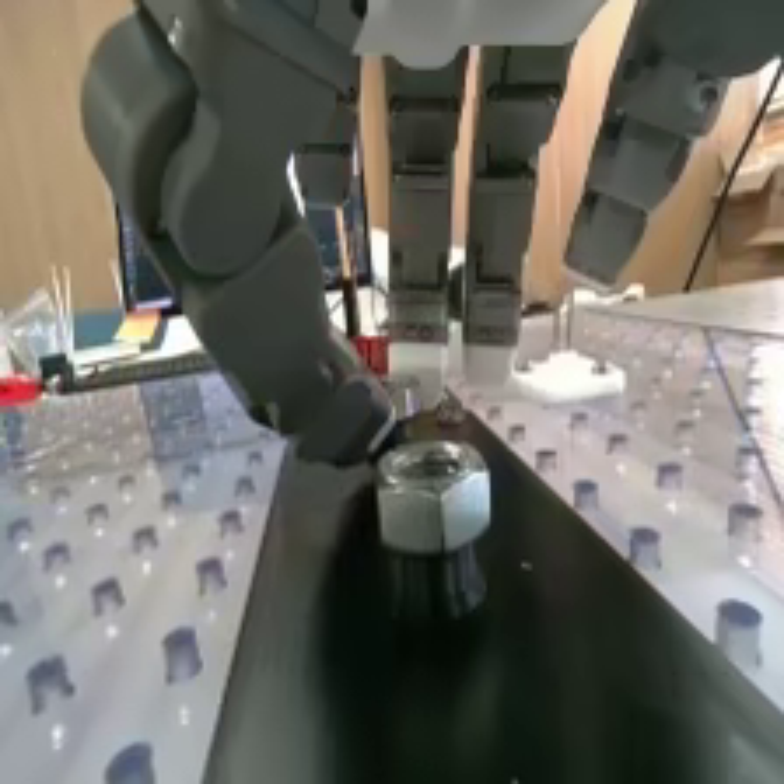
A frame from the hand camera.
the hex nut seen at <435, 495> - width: 0.7 in
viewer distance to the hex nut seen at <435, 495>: 2.9 in
